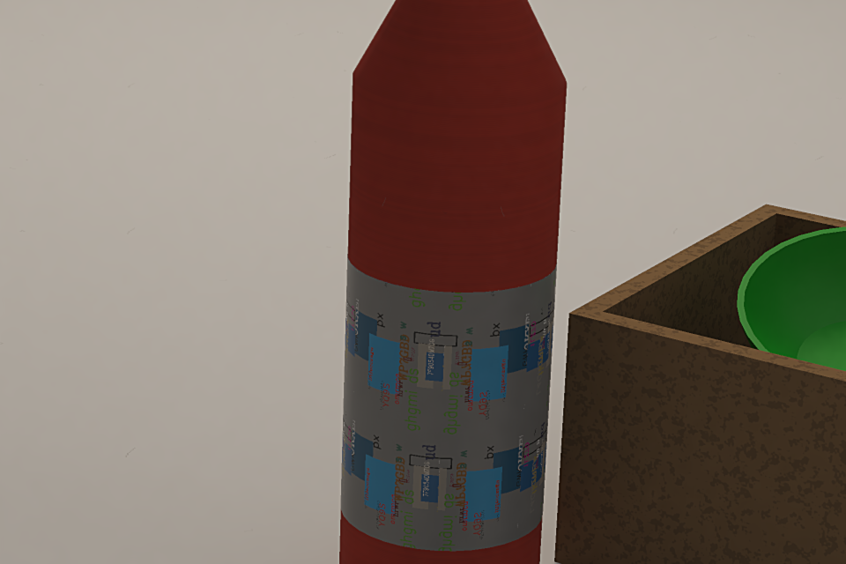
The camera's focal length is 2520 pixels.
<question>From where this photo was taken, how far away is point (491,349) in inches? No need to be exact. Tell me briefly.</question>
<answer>Maybe 40 inches.</answer>
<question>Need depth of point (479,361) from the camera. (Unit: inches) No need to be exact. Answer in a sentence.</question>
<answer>It's roughly 40 inches from the lens.</answer>
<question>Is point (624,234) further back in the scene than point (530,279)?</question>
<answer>Yes</answer>
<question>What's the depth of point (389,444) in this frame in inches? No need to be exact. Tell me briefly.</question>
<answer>41 inches or so.</answer>
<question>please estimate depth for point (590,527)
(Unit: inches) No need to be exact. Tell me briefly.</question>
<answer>Looks like 44 inches.</answer>
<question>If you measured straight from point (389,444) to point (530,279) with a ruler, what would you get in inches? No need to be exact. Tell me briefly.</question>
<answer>~4 inches</answer>
